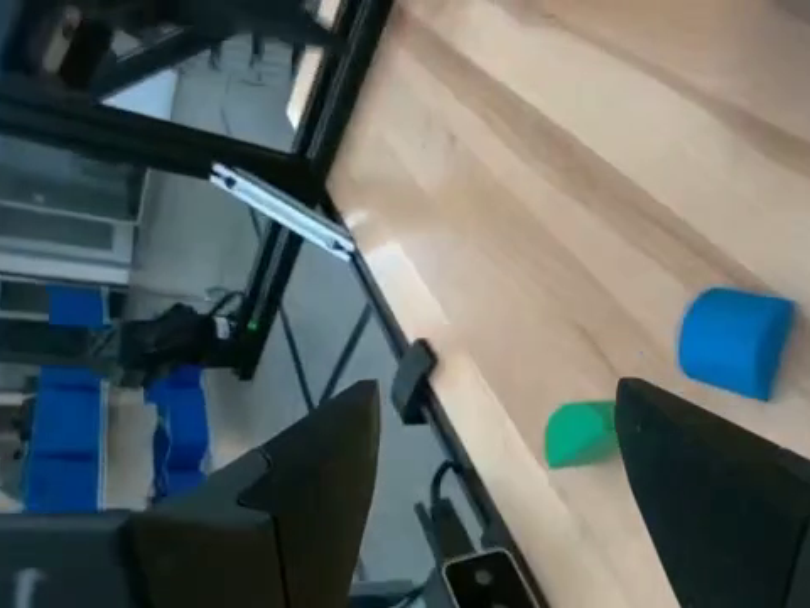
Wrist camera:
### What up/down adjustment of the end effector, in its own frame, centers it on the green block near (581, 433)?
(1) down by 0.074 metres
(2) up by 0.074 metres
1

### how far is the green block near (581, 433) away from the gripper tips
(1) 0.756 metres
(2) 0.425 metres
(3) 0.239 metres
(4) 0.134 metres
4

